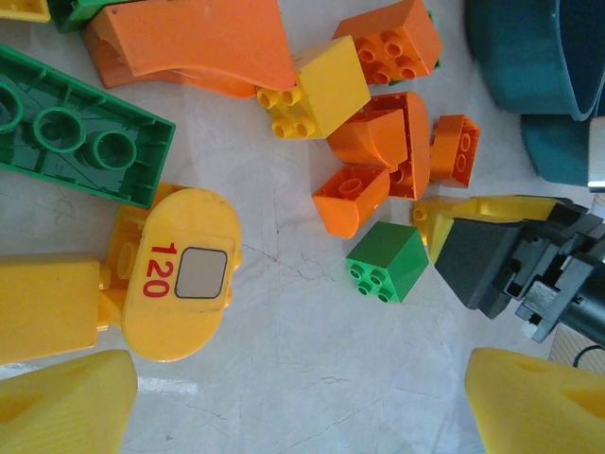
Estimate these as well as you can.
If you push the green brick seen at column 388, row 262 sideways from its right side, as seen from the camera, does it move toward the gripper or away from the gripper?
Toward the gripper.
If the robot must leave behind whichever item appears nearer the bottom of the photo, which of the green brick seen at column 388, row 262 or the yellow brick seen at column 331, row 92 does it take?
The yellow brick.
